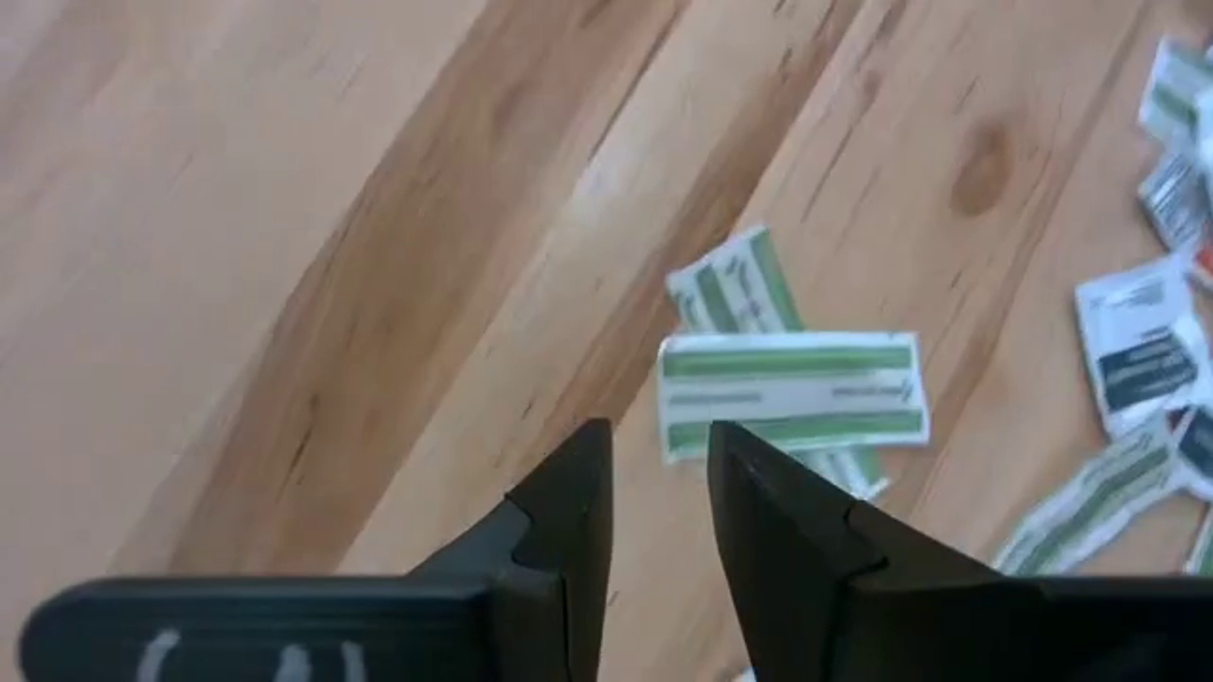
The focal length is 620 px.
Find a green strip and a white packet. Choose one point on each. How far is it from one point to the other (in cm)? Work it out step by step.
Green strip: pixel (760, 245), depth ≈ 17.6 cm
White packet: pixel (1140, 324), depth ≈ 21.1 cm
Difference across the image ≈ 14.3 cm
Depth difference = 21.1 − 17.6 = 3.5 cm
Total distance = √(difference across the image² + depth difference²) = √(14.3² + 3.5²) = 14.7 cm
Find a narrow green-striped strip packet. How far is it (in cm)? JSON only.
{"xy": [1130, 476], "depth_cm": 21.2}
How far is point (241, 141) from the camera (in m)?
0.142
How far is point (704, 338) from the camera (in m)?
0.172
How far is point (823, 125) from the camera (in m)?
0.181
